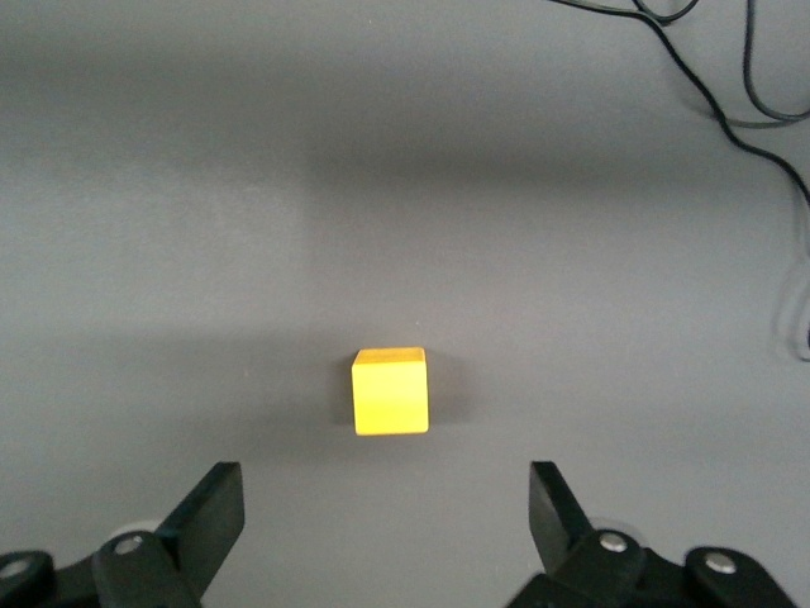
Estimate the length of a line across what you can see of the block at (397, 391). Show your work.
Physical span ≈ 5.2 cm
Endpoints: (351, 393), (428, 390)
Apparent span = sqrt((428 - 351)^2 + (393 - 390)^2) = 77 px
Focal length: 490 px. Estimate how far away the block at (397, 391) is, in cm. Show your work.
Depth = focal length * physical span / apparent span = 490 * 5.2 / 77 = 33.1 cm
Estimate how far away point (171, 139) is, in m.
0.357
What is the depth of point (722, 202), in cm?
36.6
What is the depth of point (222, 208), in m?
0.363
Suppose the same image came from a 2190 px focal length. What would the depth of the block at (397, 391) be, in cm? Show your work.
Depth = focal length * physical span / apparent span = 2190 * 5.2 / 77 = 147.9 cm
